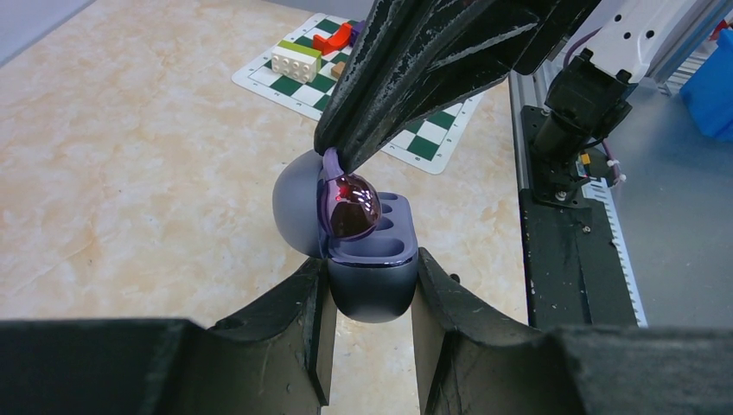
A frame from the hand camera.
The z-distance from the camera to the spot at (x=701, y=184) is 0.554 m.
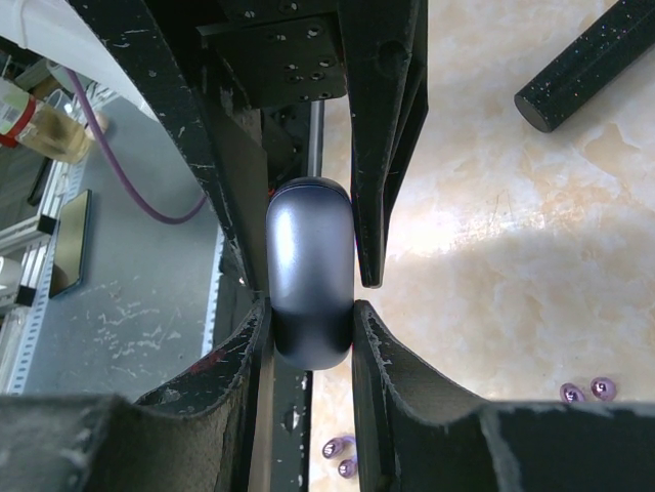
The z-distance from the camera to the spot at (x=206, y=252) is 0.496 m.
